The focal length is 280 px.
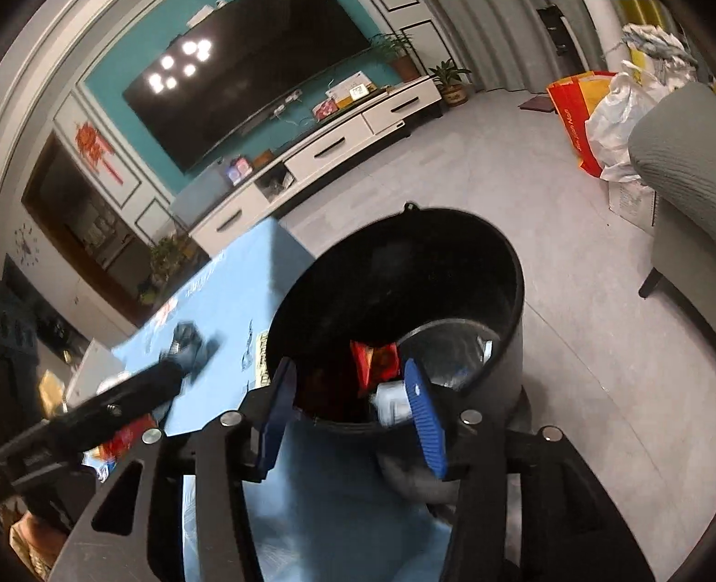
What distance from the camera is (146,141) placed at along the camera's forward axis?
143.5cm

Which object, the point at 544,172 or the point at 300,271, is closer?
the point at 300,271

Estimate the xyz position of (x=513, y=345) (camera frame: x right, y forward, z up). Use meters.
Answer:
(0.092, 0.147, -0.032)

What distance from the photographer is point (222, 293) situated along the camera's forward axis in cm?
41.5

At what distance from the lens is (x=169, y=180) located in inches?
66.13

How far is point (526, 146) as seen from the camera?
3.212ft

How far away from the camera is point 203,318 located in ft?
1.302

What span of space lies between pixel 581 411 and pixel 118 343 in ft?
11.974

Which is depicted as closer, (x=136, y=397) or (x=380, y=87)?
(x=136, y=397)

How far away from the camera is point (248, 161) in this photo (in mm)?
1663

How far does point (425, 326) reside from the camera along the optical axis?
36.9 cm

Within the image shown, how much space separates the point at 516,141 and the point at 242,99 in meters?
1.706

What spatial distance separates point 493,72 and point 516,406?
7.952 feet

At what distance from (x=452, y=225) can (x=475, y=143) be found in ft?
4.209

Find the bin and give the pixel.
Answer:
(504,288)

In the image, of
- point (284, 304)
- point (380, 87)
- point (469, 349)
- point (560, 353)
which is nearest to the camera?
point (284, 304)

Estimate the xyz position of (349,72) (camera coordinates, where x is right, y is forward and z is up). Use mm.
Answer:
(-53, 1603, 1584)

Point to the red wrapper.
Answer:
(374, 361)

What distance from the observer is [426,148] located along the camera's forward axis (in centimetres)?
143.5
